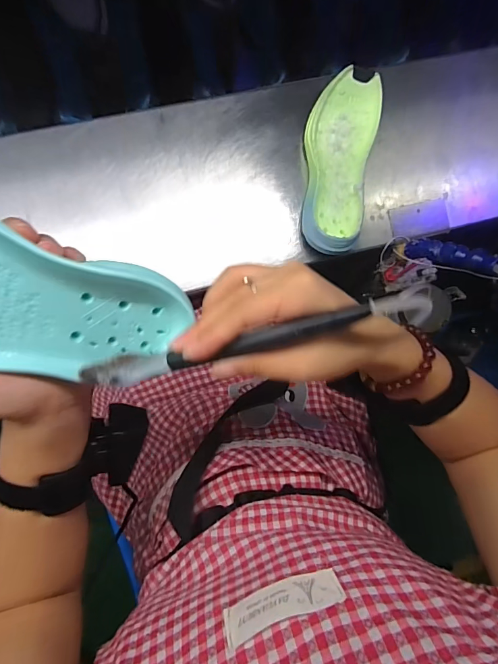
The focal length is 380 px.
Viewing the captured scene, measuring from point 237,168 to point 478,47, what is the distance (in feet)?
1.35

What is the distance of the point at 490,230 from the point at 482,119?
465 mm

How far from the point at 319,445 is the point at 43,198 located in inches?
17.42

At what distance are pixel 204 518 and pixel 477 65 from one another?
0.70 meters

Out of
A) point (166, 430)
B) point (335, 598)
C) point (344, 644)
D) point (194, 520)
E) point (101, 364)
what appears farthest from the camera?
point (166, 430)

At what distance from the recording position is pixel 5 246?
0.657 feet

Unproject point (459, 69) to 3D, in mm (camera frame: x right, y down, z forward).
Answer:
(304, -378, 551)

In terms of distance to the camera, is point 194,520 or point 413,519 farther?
point 413,519

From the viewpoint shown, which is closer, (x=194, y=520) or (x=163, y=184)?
(x=194, y=520)

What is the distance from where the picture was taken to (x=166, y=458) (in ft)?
1.40

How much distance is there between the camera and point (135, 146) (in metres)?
0.49

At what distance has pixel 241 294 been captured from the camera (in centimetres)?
22.1

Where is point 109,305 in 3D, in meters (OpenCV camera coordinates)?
(-0.086, -0.016, 0.241)

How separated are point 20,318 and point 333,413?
0.36 meters

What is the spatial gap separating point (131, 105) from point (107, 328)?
437 mm

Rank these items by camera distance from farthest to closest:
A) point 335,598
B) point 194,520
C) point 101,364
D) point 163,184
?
point 163,184, point 194,520, point 101,364, point 335,598

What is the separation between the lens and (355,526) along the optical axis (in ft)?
1.07

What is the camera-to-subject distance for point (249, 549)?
10.58 inches

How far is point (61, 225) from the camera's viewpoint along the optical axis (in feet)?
1.61

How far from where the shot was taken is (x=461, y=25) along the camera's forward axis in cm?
57.6

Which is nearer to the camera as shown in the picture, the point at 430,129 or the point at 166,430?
the point at 166,430

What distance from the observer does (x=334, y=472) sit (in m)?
0.38

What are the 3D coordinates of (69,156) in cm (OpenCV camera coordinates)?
(-22.0, -21.5, 48.6)
